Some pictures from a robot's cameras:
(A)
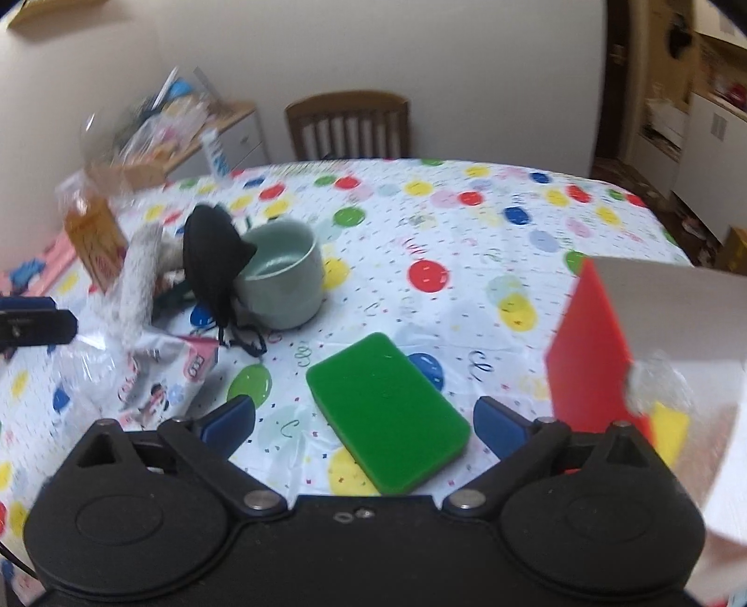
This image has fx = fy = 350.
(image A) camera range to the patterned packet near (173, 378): 24.5 cm
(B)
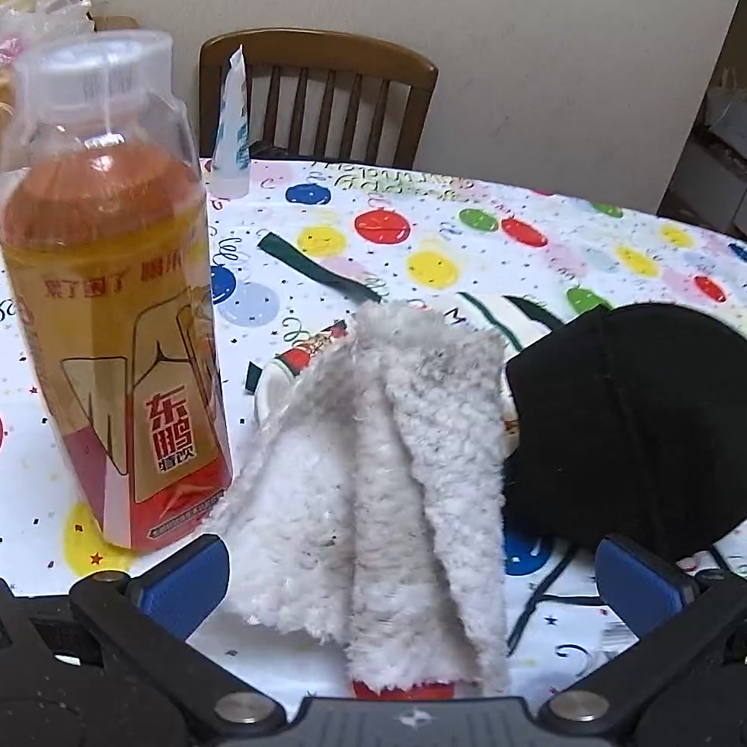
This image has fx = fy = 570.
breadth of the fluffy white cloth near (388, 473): 9.2 cm
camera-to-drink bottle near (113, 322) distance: 13.5 cm
